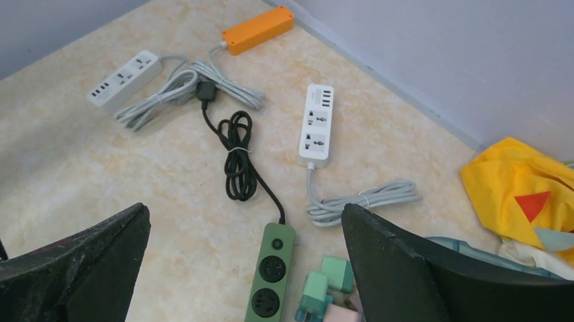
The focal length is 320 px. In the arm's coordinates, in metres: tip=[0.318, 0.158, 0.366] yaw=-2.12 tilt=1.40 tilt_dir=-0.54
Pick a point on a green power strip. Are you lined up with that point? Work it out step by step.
Green power strip: at (262, 321)
Spot straight below the gripper: (261, 302)
Error right in the picture ≈ 0.000 m
Error up in the picture ≈ -0.023 m
Picture right, in the arm's axes = (cos(yaw), sin(yaw)) = (cos(-2.12), sin(-2.12)) = (-0.522, -0.853)
Picture up, in the arm's axes = (-sin(yaw), cos(yaw)) = (0.853, -0.522)
Move = error right × picture right + error up × picture up = 0.000 × (-0.522, -0.853) + (-0.023) × (0.853, -0.522) = (-0.020, 0.012) m
Target = tip + move = (0.318, 0.158) + (-0.020, 0.012) = (0.298, 0.170) m
Distance to move = √((-0.020)² + 0.012²) = 0.023 m
Lined up (within 0.02 m)? 0.023 ≥ 0.02, so no
